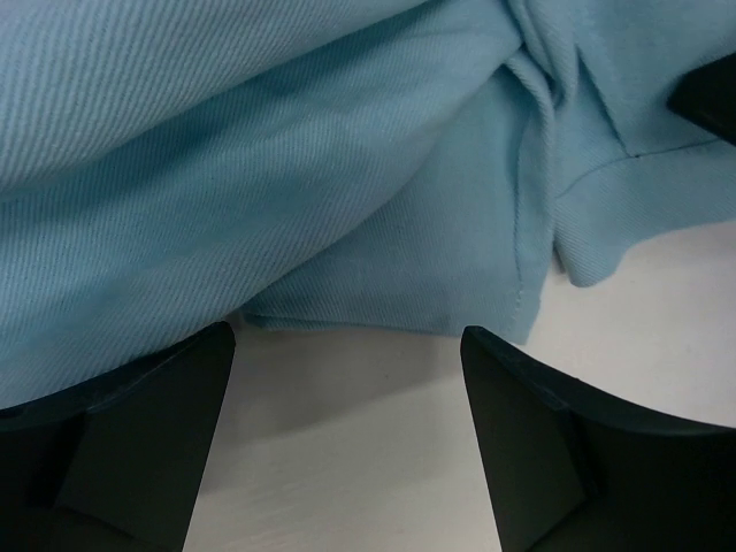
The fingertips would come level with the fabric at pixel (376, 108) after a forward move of 1.5 inches.
